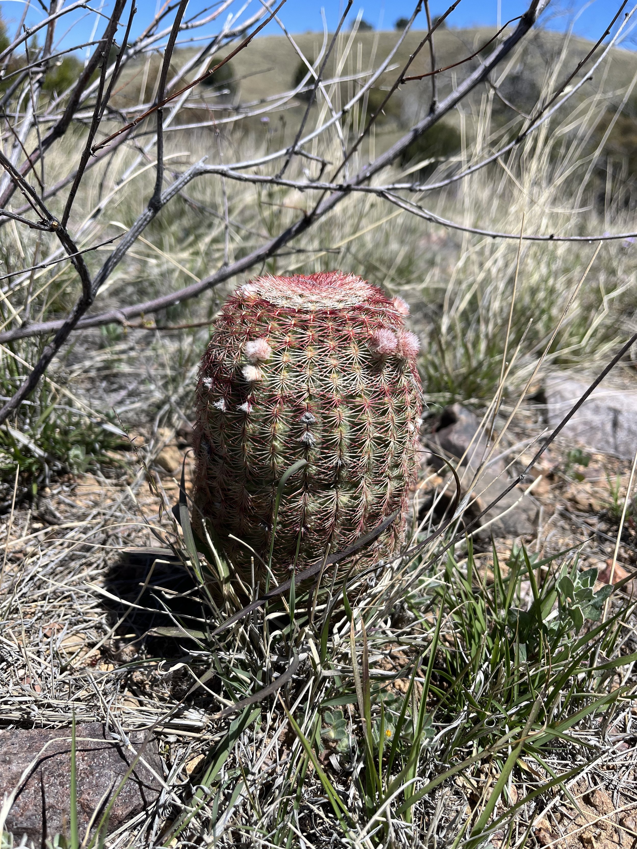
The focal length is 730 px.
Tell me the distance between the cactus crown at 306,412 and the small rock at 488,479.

approximately 284 mm

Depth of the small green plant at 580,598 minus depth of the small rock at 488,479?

approximately -196 mm

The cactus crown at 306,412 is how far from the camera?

approximately 387 mm

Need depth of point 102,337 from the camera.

approximately 806 mm

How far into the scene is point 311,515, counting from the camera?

approximately 406 mm

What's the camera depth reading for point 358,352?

approximately 397 mm

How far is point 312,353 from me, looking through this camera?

approximately 390 mm

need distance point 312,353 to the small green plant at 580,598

approximately 211 mm

